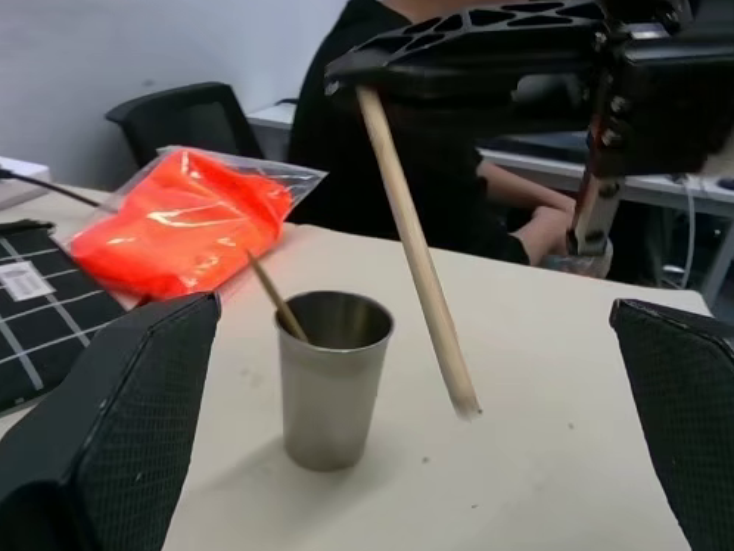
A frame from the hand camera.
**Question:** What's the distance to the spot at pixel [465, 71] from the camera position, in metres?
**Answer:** around 0.151 metres

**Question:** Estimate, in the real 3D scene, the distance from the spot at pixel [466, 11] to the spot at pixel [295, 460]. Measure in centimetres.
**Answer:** around 24.6 centimetres

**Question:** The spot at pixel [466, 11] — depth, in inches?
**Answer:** around 6.3 inches

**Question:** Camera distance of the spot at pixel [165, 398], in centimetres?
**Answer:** around 7.7 centimetres

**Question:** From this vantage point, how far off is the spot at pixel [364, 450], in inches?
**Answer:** around 13.2 inches

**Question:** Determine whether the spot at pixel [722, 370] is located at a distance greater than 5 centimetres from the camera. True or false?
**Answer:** true

